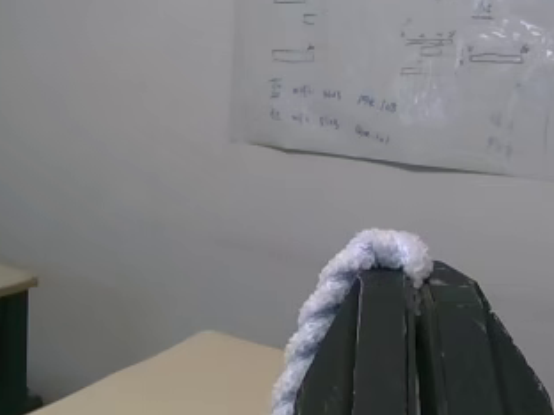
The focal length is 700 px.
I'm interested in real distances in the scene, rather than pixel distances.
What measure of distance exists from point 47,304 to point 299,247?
1.814ft

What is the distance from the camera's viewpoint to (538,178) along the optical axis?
0.88 metres

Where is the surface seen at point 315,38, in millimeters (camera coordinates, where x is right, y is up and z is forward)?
(55, 241, 993)

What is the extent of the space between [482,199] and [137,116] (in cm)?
57.3

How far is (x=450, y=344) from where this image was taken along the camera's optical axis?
0.298 ft

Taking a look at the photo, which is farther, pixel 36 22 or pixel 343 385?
pixel 36 22

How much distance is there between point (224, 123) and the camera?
1.09 meters

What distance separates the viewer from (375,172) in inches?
38.79

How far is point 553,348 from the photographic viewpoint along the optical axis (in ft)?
2.98

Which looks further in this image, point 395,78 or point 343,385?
point 395,78

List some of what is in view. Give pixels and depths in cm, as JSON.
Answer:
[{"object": "wall", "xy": [43, 43], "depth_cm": 122.9}]

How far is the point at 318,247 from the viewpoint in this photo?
104.8cm

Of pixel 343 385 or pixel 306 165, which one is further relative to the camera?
pixel 306 165

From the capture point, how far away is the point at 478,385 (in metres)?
0.08

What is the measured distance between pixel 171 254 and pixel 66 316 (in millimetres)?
287

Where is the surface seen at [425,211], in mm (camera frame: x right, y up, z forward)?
(206, -7, 961)

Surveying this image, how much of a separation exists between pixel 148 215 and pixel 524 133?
0.62 metres

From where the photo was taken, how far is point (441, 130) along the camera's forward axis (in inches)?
36.63
